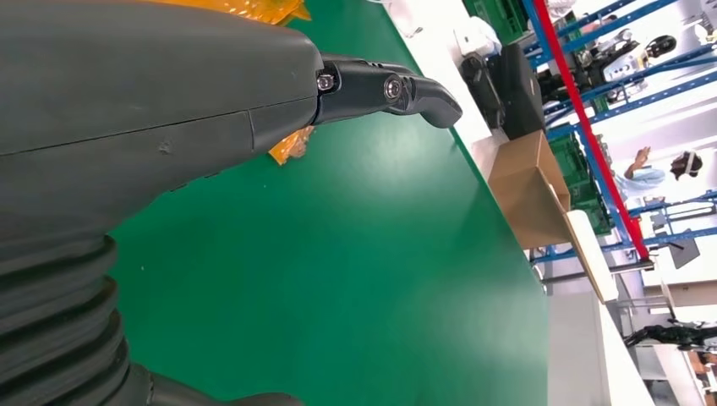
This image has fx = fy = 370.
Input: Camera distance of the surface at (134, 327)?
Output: About 24.4 cm
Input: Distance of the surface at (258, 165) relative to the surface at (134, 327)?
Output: About 17.7 cm
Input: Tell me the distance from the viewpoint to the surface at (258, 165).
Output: About 36.2 cm
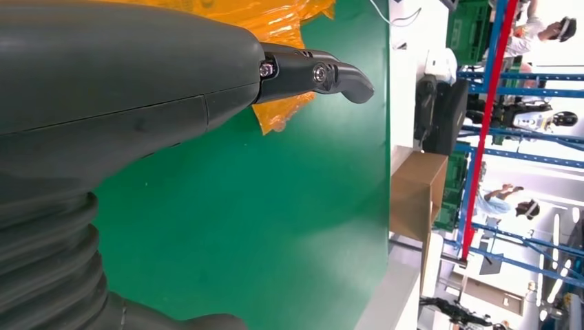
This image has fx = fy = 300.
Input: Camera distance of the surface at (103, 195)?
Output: About 25.9 cm
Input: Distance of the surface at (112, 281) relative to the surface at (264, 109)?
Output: About 24.9 cm
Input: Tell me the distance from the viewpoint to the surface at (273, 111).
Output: About 39.4 cm
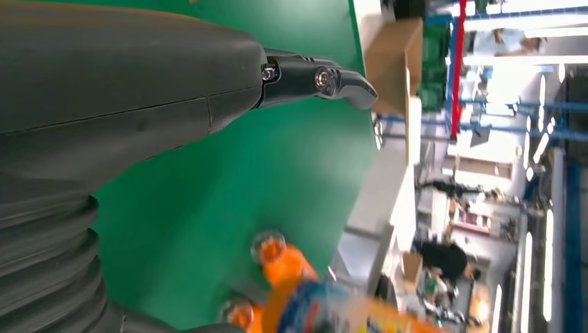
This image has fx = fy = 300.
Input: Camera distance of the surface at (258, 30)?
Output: About 45.6 cm
